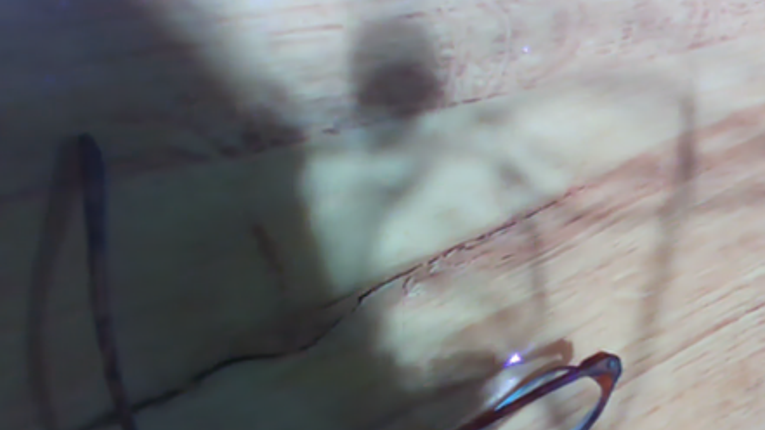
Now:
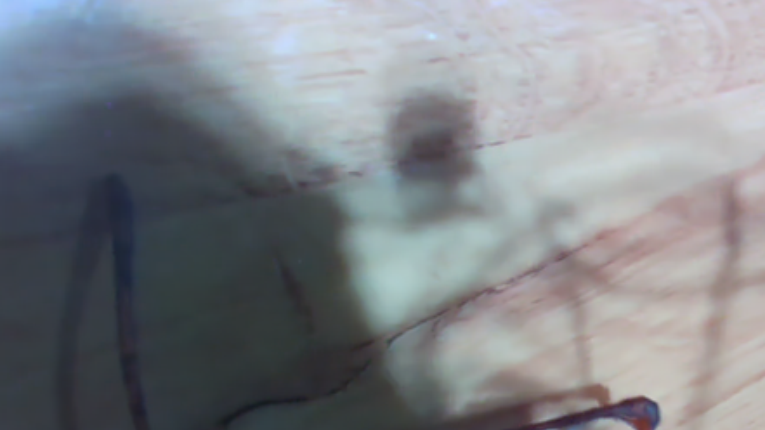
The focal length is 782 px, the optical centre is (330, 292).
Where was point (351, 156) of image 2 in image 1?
[324, 114]
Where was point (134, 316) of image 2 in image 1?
[107, 276]
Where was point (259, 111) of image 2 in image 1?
[231, 68]
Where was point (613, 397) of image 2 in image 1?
[575, 350]
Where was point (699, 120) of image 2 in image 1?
[671, 77]
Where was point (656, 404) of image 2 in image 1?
[618, 358]
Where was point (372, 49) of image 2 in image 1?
[347, 4]
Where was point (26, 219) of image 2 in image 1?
out of view
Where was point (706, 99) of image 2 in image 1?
[678, 56]
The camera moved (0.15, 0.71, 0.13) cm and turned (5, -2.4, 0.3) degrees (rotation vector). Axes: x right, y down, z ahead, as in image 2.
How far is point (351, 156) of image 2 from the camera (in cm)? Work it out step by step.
In image 1: (324, 114)
Lens distortion: small
With the camera's turn undone = (324, 114) rotated by (-5, 2.4, -0.3) degrees = (356, 184)
Disparity in y = 184 - 156 = 28 px
Pixels from centre = 184 - 292 = -108 px
Depth = (focal length * move down - pixels from centre * move ahead) / disparity = (782 * 0.71 - (-108) * 0.13) / 28 = (555.22 - (-14.04)) / 28 = 569.26 / 28 = 20.3 cm
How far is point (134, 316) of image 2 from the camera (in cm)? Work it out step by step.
In image 1: (107, 276)
Lens distortion: small
With the camera's turn undone = (107, 276) rotated by (-5, 2.4, -0.3) degrees = (142, 345)
Disparity in y = 345 - 316 = 29 px
Pixels from centre = 345 - 292 = 53 px
Depth = (focal length * move down - pixels from centre * move ahead) / disparity = (782 * 0.71 - 53 * 0.13) / 29 = (555.22 - 6.89) / 29 = 548.33 / 29 = 18.9 cm
